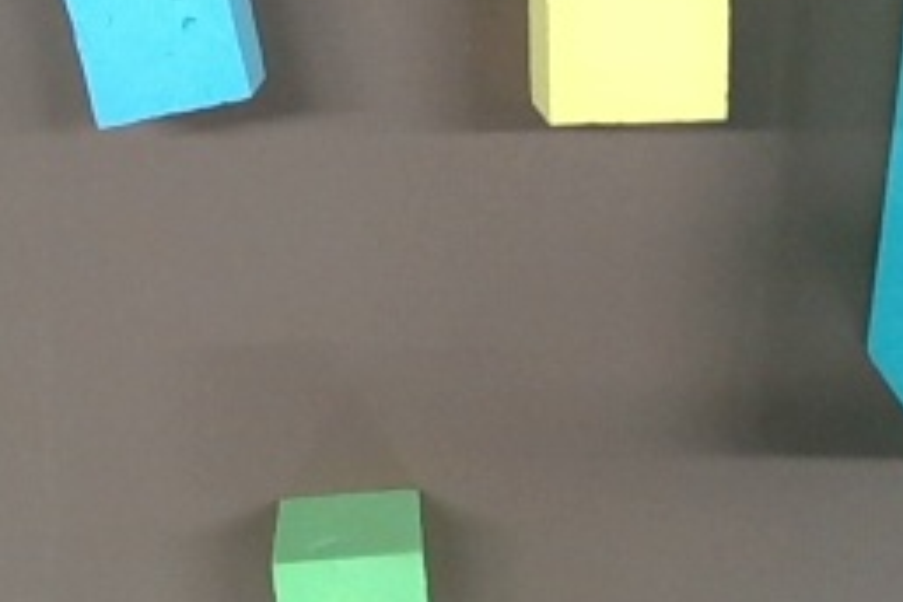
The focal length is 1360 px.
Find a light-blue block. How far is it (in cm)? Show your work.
Pixel: (162, 12)
Opposite edges: (79, 47), (251, 11)
Apparent size = √((251 − 79)² + (47 − 11)²) = 176 px
Real size ≈ 6.3 cm
Distance from the camera = focal length × real size / apparent size = 1360 × 6.3 / 176 = 48.7 cm
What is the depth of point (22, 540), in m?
0.598
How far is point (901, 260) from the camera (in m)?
0.523
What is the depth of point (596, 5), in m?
0.475
